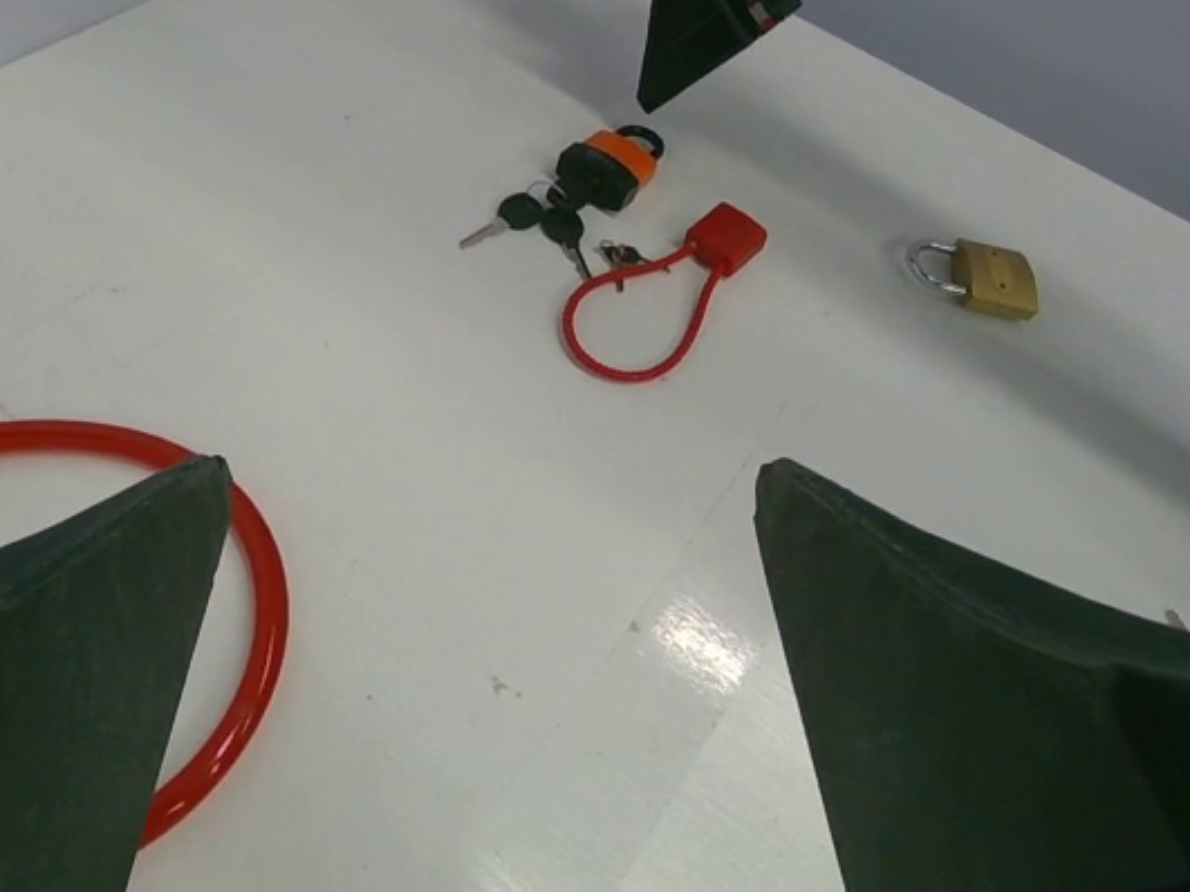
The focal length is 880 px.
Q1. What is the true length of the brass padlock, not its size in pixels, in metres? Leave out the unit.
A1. 0.071

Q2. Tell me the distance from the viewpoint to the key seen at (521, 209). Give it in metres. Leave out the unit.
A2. 0.478

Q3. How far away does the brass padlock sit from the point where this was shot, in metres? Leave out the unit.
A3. 0.486

